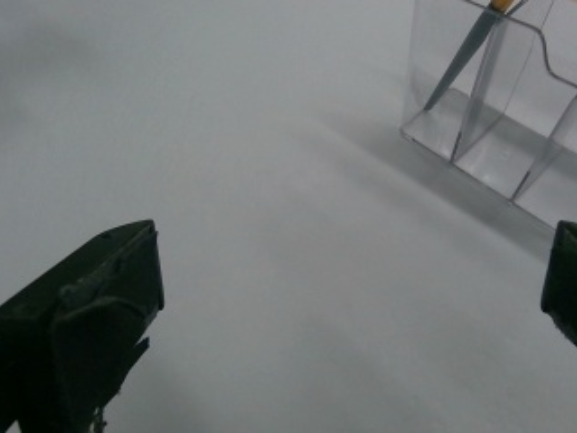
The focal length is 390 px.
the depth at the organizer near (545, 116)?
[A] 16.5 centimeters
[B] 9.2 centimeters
[A] 16.5 centimeters
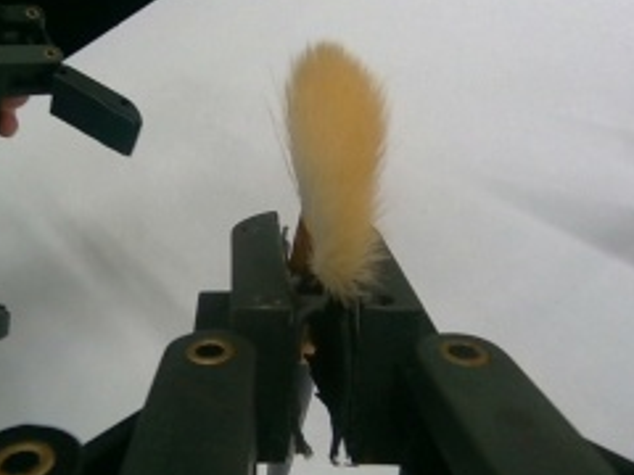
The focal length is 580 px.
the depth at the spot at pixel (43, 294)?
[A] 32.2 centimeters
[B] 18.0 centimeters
[A] 32.2 centimeters
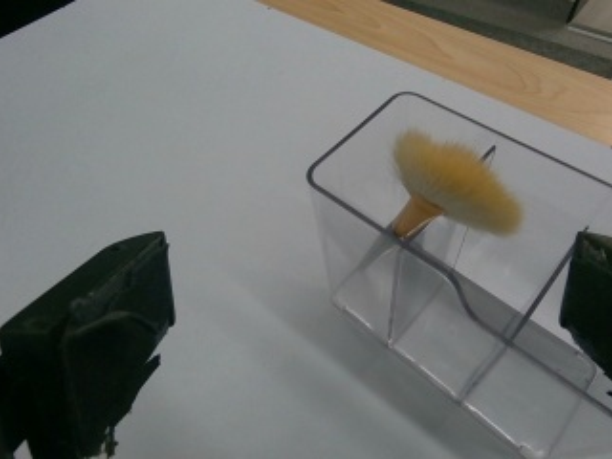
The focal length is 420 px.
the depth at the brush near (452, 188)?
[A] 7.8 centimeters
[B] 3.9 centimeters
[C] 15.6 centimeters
[A] 7.8 centimeters
